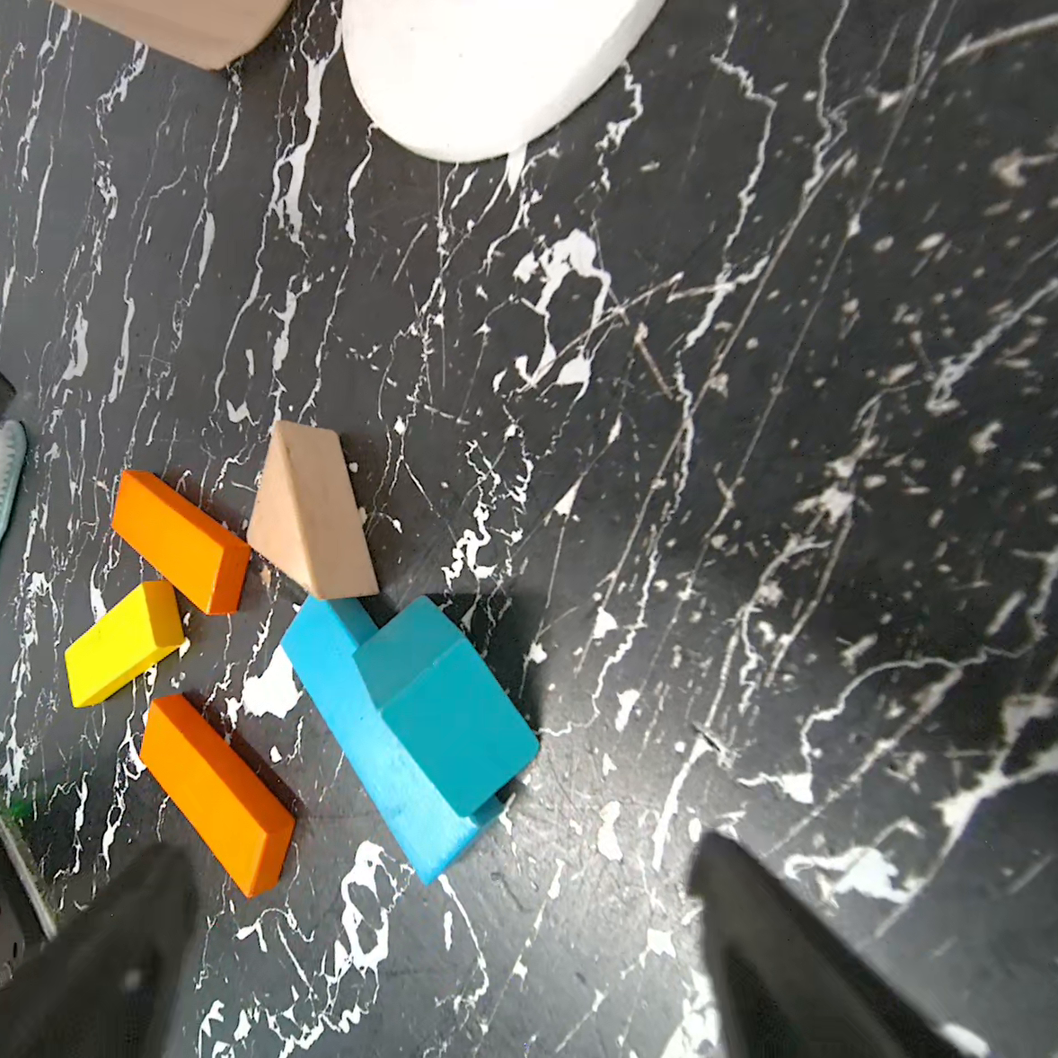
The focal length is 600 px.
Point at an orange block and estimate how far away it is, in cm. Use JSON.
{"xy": [227, 801], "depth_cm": 23.3}
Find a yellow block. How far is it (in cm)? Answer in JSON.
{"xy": [137, 633], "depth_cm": 27.5}
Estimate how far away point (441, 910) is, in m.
0.190
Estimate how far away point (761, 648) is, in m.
0.138
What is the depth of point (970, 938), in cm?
11.6
